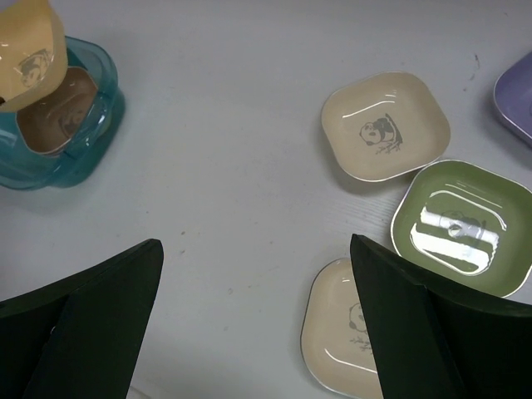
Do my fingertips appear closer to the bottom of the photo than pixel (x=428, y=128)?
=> Yes.
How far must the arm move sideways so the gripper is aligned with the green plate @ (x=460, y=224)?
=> 23.8 cm to the right, roughly.
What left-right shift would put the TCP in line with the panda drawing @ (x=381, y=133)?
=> Roughly 16.2 cm to the right.
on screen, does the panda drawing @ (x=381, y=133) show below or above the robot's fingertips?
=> In the image, the panda drawing @ (x=381, y=133) is above the robot's fingertips.
